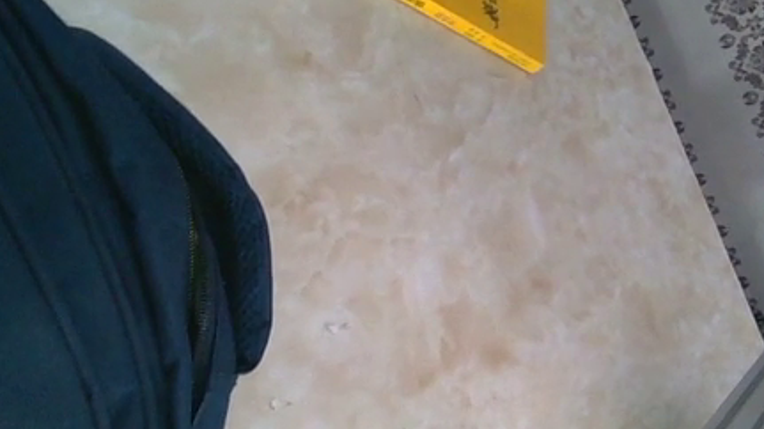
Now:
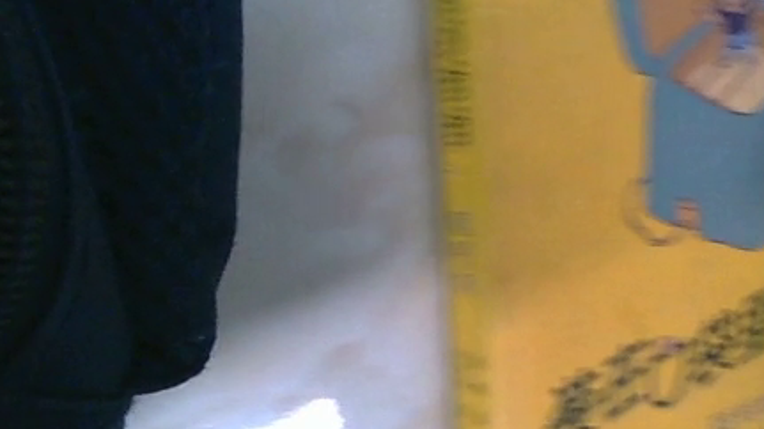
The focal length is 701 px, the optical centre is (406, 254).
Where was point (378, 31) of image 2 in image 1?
[299, 170]
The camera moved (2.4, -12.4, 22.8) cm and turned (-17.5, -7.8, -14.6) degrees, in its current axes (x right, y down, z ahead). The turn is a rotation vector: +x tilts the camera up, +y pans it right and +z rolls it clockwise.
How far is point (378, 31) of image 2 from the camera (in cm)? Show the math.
Same point in image 1: (299, 170)
Lens distortion: small
Corrected for the turn = (299, 170) rotated by (17.5, 7.8, 14.6) degrees = (445, -74)
Parallax in y = -74 - 31 = -105 px
Pixels from centre = -74 - 254 = -328 px
Depth = (focal length * move down - pixels from centre * move ahead) / parallax = (701 * (-12.4) - (-328) * 22.8) / (-105) = (-8692.4 - (-7478.4)) / (-105) = -1214 / (-105) = 11.6 cm
